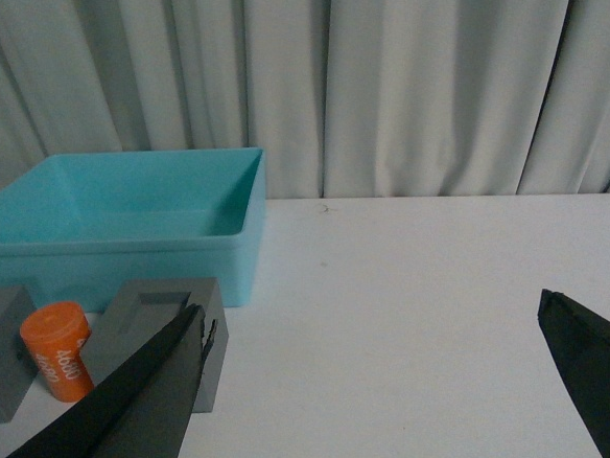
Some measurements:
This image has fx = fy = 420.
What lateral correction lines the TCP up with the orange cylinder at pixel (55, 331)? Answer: Left: 23.7 centimeters.
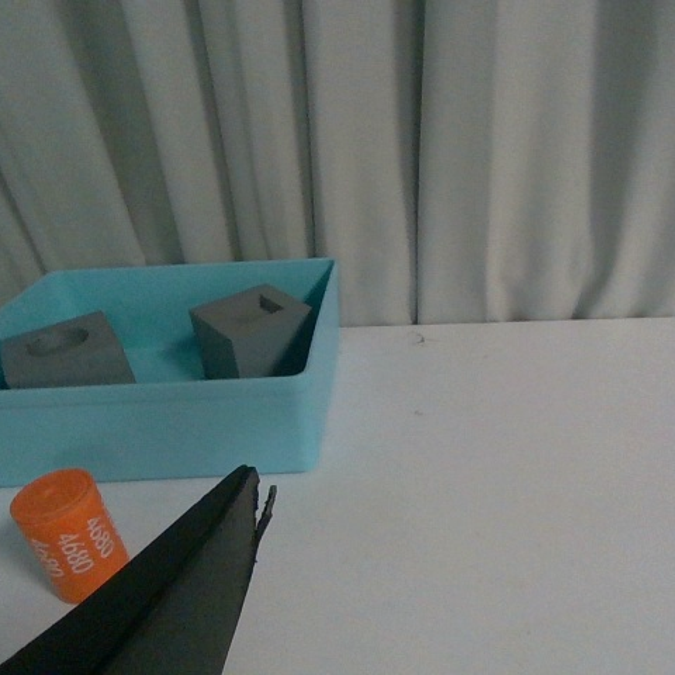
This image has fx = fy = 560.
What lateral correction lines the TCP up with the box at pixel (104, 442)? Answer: Left: 26.3 centimeters.
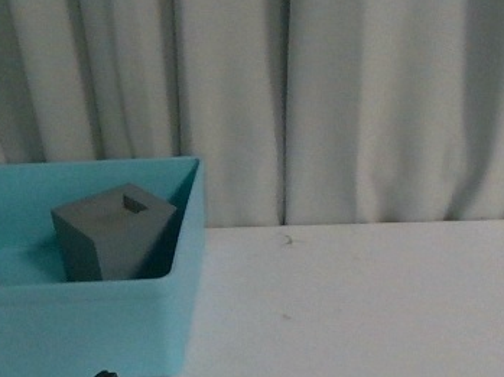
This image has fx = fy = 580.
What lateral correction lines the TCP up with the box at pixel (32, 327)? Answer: Left: 20.3 centimeters.
